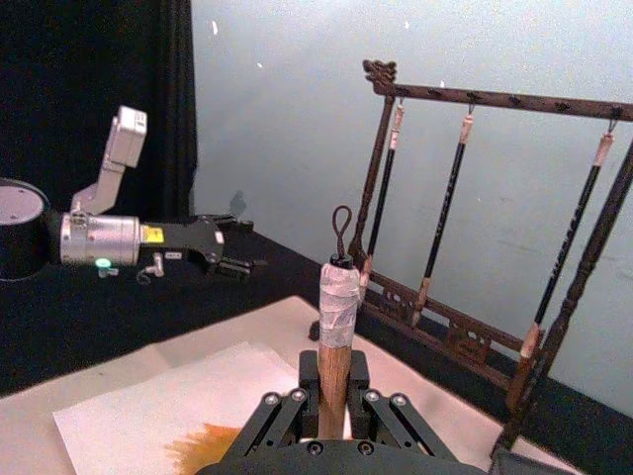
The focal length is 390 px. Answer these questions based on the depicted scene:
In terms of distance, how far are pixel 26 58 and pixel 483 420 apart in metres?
1.06

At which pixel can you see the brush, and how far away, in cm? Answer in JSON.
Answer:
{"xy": [336, 327], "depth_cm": 13.6}

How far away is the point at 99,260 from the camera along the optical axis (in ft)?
1.38

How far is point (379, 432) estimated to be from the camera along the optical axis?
0.12m

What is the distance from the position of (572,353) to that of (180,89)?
1.01 metres

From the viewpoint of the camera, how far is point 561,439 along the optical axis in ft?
1.40

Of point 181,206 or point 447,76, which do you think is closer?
point 447,76

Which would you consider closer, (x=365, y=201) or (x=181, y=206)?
(x=365, y=201)

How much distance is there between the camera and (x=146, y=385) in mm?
420

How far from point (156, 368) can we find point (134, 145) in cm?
25.4

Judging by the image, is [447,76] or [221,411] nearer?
[221,411]

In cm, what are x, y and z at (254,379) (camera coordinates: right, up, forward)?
(-6.9, -16.4, 45.1)

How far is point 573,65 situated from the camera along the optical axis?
0.47m

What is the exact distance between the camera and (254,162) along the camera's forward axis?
35.96 inches

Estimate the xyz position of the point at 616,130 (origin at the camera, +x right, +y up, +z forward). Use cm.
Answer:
(35.3, 12.6, 45.1)

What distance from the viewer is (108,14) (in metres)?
0.89

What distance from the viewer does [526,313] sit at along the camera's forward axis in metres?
0.55

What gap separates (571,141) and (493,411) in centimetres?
34.4
